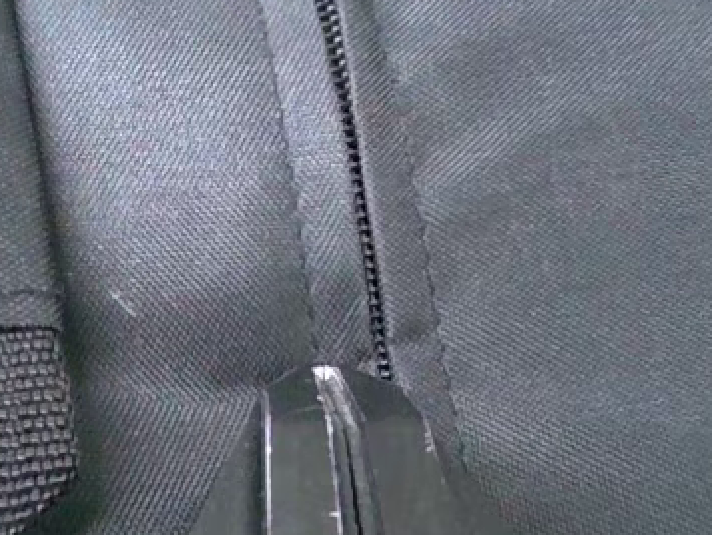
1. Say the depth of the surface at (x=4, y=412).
3.2 inches
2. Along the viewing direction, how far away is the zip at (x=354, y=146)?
4.3 inches
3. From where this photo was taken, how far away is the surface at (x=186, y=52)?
4.4 inches
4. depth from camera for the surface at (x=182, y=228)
4.1 inches
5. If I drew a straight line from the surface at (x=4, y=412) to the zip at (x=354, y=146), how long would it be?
2.2 inches
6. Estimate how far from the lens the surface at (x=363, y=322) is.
4.0 inches
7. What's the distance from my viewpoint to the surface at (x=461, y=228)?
4.3 inches
